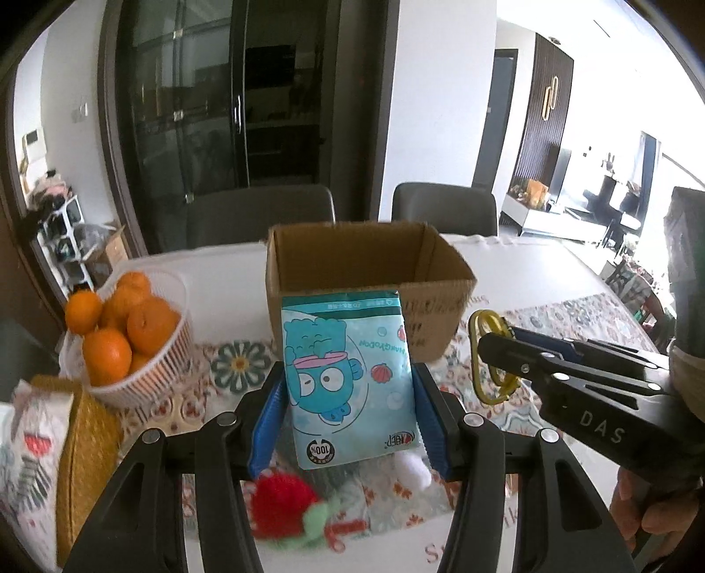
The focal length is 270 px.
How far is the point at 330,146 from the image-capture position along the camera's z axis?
1.418 meters

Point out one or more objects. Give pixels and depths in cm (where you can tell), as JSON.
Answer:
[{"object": "tissue pack", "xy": [347, 384], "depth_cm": 10.1}, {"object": "box", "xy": [366, 283]}]

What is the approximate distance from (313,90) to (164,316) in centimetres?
310.1

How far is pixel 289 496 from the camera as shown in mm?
191

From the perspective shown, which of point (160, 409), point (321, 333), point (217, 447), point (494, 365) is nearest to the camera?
point (217, 447)

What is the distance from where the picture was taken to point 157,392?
0.963 feet

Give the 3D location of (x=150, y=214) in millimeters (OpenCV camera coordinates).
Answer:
(-1236, -531, 1293)

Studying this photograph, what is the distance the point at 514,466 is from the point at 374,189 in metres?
1.511

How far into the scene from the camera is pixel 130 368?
0.254 m

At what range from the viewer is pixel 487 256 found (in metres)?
0.635

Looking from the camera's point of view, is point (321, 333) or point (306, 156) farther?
point (306, 156)

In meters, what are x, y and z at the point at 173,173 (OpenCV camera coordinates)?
(-1.000, -0.717, 1.183)

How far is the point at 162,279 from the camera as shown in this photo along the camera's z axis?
0.400m

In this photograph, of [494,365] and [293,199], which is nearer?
[494,365]

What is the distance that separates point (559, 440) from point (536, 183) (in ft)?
9.603

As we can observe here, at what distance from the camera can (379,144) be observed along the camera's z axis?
123.9cm

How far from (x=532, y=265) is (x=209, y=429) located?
31.74 inches

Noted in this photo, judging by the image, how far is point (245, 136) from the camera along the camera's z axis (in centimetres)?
115.4
